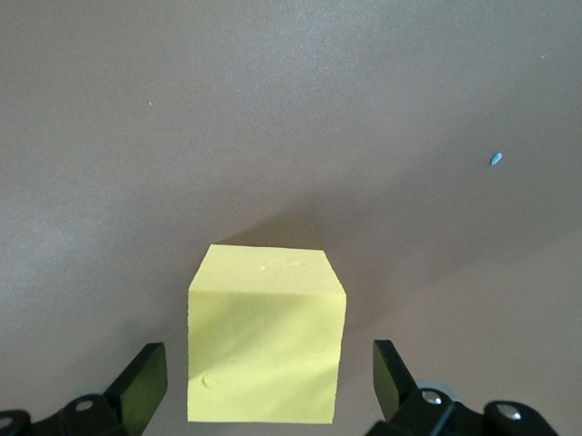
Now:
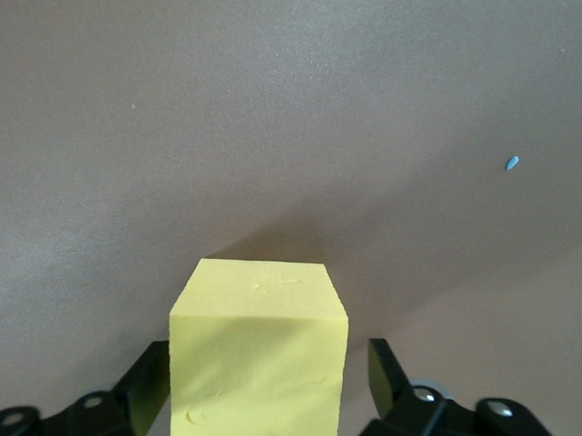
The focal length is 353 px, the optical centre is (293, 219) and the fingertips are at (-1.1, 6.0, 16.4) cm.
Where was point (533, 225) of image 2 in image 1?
[515, 216]
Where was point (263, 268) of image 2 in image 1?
[268, 253]
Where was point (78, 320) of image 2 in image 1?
[85, 309]
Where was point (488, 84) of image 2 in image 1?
[475, 87]
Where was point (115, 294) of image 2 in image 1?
[131, 277]
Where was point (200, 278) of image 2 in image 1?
[212, 260]
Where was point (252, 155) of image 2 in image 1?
[258, 150]
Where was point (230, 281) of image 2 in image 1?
[239, 263]
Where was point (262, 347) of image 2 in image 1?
[269, 319]
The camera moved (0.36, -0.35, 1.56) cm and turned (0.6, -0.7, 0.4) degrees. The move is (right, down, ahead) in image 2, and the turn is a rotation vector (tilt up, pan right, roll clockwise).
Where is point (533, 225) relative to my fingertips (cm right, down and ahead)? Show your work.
In image 1: (515, 216)
Lens distortion: small
With the camera's turn undone = (515, 216) rotated by (-0.6, 0.7, -0.4) degrees = (521, 218)
Parallax in x = 521 − 533 = -12 px
Pixels from centre = 521 − 293 = 228 px
Depth = (focal length × move right − pixels from centre × move ahead) / parallax = (353 × 0.36 − 228 × 1.56) / (-12) = (127.08 − 355.68) / (-12) = -228.6 / (-12) = 19.1 cm
Right of the camera ≈ 13.2 cm
Down from the camera ≈ 0.3 cm
Offset = (right, down, depth) − fingertips = (13.2, 0.3, 19.1) − (-1.1, 6.0, 16.4) = (14.3, -5.7, 2.7) cm
Is that point where the fingertips would close? no
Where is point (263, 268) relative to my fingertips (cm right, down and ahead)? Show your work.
In image 1: (268, 253)
Lens distortion: small
With the camera's turn undone = (268, 253) rotated by (-0.6, 0.7, -0.4) degrees = (273, 257)
Parallax in y = 257 − 268 = -11 px
Pixels from centre = 257 − 219 = 38 px
Depth = (focal length × move down − pixels from centre × move ahead) / parallax = (353 × (-0.35) − 38 × 1.56) / (-11) = (-123.55 − 59.28) / (-11) = -182.83 / (-11) = 16.6 cm
Right of the camera = (x − centre x) × depth / focal length = (263 − 293) × 16.6 / 353 = -1.4 cm
Down from the camera = (y − centre y) × depth / focal length = (268 − 219) × 16.6 / 353 = 2.3 cm
Offset = (right, down, depth) − fingertips = (-1.4, 2.3, 16.6) − (-1.1, 6.0, 16.4) = (-0.3, -3.7, 0.2) cm
Is that point where the fingertips would close? no
